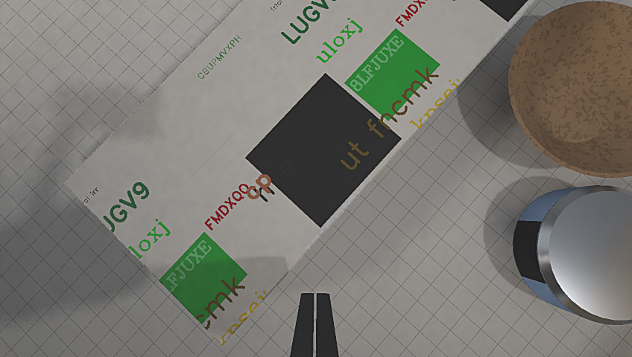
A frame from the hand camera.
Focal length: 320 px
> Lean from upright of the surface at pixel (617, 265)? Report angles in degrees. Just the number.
90
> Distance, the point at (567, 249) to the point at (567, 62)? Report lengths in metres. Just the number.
0.141
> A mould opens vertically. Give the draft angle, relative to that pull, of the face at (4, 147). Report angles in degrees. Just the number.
90
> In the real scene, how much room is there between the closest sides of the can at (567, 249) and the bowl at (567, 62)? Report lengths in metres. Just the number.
0.005
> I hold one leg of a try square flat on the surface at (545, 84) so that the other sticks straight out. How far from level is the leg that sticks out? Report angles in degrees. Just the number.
90
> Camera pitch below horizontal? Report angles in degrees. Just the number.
83
